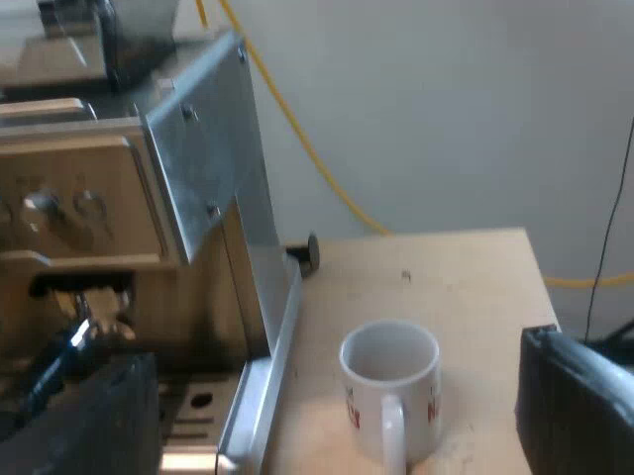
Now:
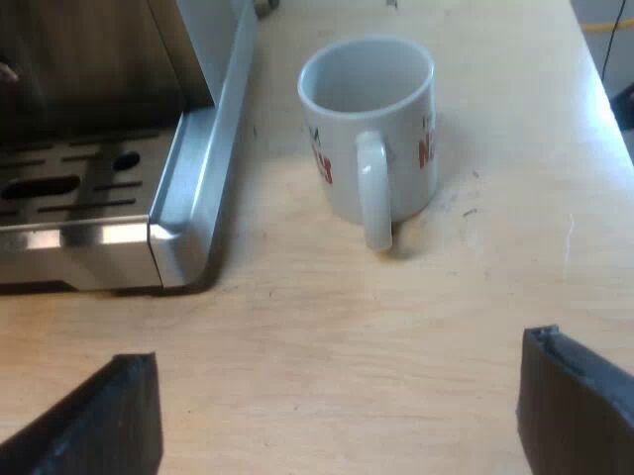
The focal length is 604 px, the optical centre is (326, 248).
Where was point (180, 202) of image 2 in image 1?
[242, 438]
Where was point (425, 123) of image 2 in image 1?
[432, 390]
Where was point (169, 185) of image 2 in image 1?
[234, 423]
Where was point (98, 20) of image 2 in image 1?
[197, 295]
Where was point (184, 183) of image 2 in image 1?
[246, 421]
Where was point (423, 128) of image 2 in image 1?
[431, 394]
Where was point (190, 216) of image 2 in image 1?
[249, 450]
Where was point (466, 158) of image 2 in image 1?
[464, 413]
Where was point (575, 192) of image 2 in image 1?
hidden
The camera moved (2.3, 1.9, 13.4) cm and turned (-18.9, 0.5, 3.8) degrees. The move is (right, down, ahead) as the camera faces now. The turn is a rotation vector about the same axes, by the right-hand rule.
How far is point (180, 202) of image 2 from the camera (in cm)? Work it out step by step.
Same point in image 1: (242, 438)
Lens distortion: small
With the camera's turn undone = (242, 438) rotated by (18.9, -0.5, -3.8) degrees = (246, 238)
Disparity in x = 246 - 180 = 66 px
Pixels from centre = 246 - 326 = -80 px
Depth = (focal length · move right - pixels from centre · move ahead) / disparity = (604 · 2.3 - (-80) · 13.4) / 66 = (1389.2 - (-1072)) / 66 = 2461.2 / 66 = 37.3 cm
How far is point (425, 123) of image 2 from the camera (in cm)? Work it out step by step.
Same point in image 1: (432, 390)
Lens distortion: small
With the camera's turn undone = (432, 390) rotated by (18.9, -0.5, -3.8) degrees = (427, 181)
Disparity in y = 181 - 123 = 58 px
Pixels from centre = 181 - 248 = -67 px
Depth = (focal length · move down - pixels from centre · move ahead) / disparity = (604 · 1.9 - (-67) · 13.4) / 58 = (1147.6 - (-897.8)) / 58 = 2045.4 / 58 = 35.3 cm
